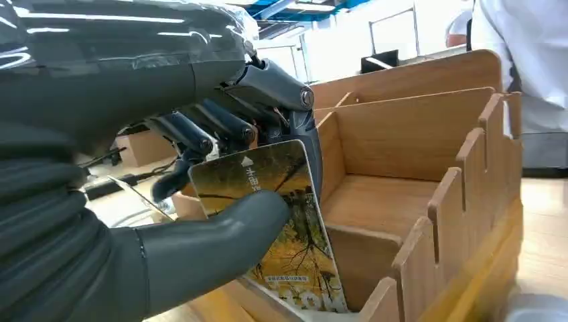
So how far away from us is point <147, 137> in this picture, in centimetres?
102.3 cm.
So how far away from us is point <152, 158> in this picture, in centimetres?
102.5 cm.
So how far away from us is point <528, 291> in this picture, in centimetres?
16.9 cm.
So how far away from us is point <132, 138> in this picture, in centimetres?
99.2 cm.
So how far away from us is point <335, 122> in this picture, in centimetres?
22.5 cm.
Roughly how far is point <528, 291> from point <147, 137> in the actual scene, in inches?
Estimated: 42.7 in.
